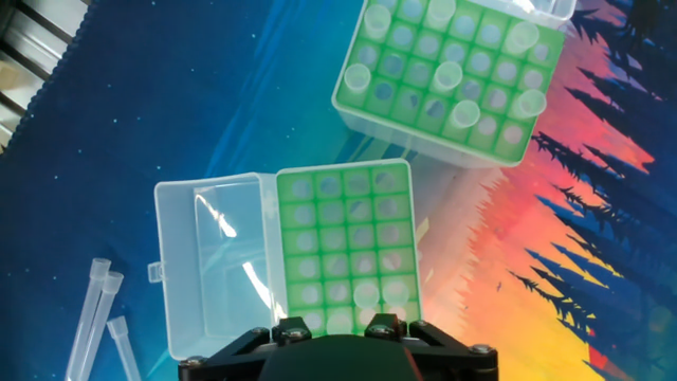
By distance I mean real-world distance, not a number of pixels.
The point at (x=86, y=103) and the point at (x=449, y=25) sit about 0.335 meters from each other.
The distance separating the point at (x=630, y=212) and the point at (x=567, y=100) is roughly 0.114 meters.
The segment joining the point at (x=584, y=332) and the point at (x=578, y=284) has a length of 0.044 meters.
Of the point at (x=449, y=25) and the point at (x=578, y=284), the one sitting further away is the point at (x=578, y=284).
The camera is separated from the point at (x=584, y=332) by 0.430 meters.
